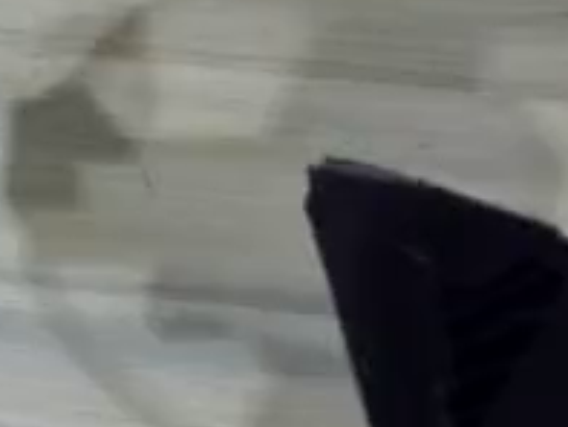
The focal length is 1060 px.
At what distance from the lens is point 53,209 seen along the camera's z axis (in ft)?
1.280

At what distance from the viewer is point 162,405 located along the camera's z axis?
1.337 feet

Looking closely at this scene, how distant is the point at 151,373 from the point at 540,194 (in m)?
0.156

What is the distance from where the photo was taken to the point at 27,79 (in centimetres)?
38.1

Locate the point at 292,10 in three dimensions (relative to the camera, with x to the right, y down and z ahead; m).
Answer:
(0.003, -0.074, 0.387)

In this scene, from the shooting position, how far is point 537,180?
1.334ft

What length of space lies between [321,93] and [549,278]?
24.3 centimetres

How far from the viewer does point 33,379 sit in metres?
0.401

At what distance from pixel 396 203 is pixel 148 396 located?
0.824 ft

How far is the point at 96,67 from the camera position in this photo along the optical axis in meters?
0.383

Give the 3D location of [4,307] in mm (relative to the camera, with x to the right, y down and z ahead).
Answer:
(-106, 37, 395)

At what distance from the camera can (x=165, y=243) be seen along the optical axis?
39.7cm

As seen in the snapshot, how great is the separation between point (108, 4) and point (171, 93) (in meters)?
0.041

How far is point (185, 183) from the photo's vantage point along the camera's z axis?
394mm

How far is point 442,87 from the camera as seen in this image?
39.8 centimetres

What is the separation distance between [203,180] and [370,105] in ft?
0.217

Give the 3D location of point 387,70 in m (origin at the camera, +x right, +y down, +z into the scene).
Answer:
(0.036, -0.052, 0.394)
